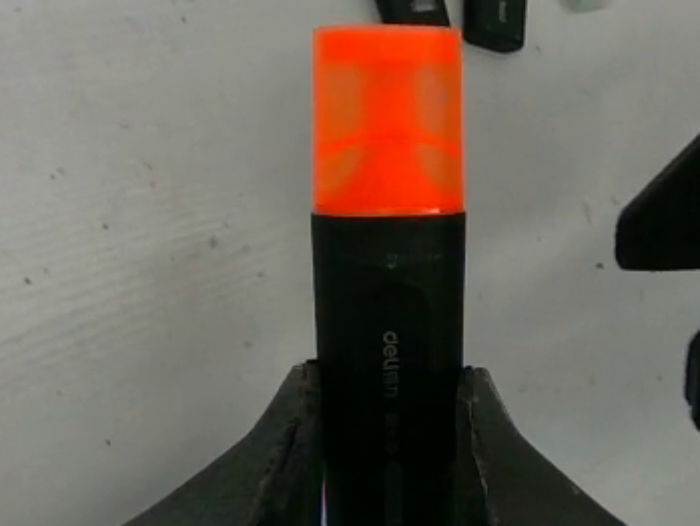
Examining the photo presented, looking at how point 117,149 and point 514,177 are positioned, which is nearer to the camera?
point 117,149

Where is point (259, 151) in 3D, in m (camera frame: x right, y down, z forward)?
(-0.027, -0.034, 0.242)

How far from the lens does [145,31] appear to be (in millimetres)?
237

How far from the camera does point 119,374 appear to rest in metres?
0.217

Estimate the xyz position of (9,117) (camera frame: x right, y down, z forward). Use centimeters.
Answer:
(-9.0, -3.9, 21.9)

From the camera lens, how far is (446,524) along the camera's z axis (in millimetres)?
142

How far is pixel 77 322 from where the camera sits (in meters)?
0.216

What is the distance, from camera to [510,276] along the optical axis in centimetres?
26.7

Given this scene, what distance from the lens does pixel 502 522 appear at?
3.10 inches

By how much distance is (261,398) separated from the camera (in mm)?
229

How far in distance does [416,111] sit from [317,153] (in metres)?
0.019

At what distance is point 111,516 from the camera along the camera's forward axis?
8.25 inches

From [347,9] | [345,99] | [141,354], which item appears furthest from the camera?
[347,9]

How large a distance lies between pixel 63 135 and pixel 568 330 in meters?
0.173

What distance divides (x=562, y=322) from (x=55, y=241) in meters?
0.164

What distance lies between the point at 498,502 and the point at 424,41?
0.256 ft

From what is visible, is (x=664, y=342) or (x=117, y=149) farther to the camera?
(x=664, y=342)

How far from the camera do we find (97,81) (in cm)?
22.9

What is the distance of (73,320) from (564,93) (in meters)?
0.189

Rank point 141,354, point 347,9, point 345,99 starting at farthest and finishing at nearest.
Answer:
point 347,9 → point 141,354 → point 345,99

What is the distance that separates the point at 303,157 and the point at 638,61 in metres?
0.155

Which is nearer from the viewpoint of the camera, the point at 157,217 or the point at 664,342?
the point at 157,217

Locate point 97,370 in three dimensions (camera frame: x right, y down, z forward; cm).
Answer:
(-6.6, 2.8, 21.5)
